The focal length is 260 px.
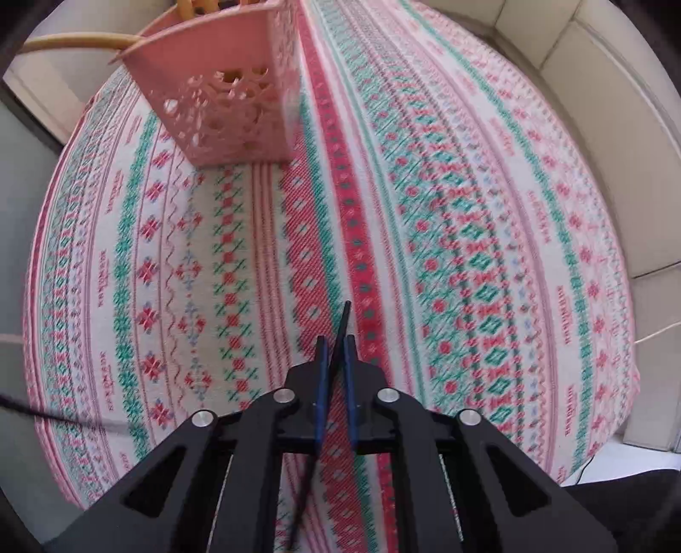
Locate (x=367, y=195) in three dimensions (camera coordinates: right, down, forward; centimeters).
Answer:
(1.7, -4.5, 13.2)

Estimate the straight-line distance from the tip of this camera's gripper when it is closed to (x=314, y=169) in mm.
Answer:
99

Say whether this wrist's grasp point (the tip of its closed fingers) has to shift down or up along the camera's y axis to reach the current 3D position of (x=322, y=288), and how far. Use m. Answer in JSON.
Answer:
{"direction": "up", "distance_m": 0.033}

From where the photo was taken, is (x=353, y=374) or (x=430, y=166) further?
(x=430, y=166)

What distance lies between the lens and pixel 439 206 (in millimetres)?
132

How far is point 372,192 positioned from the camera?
13.3 cm

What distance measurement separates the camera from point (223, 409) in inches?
4.26

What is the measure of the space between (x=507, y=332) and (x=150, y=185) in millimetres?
236

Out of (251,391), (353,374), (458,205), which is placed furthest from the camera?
(458,205)

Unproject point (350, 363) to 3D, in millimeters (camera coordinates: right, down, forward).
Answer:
(5, 31, 96)

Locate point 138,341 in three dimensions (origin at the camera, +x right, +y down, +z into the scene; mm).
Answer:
(-111, 34, 114)

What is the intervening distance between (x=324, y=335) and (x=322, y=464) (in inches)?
2.54

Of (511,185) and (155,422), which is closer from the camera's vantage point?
(155,422)

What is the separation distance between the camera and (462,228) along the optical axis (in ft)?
0.424

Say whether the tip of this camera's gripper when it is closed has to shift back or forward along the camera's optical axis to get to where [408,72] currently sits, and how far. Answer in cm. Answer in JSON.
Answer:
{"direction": "forward", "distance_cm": 3.0}

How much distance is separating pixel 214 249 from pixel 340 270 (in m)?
0.066

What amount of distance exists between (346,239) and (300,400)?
78mm

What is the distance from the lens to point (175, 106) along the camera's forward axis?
0.272 feet

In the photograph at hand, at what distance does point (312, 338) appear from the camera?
0.383 feet

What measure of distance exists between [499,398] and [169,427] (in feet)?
0.583

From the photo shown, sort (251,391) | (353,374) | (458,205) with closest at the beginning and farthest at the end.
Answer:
(353,374) → (251,391) → (458,205)

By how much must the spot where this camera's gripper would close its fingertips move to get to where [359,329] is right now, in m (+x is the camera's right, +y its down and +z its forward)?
(0.009, -0.014, -0.011)

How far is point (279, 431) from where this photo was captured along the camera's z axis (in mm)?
65

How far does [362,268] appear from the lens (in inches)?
4.88

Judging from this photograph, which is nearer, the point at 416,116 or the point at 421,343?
the point at 421,343

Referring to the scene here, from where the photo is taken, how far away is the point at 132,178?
0.137m
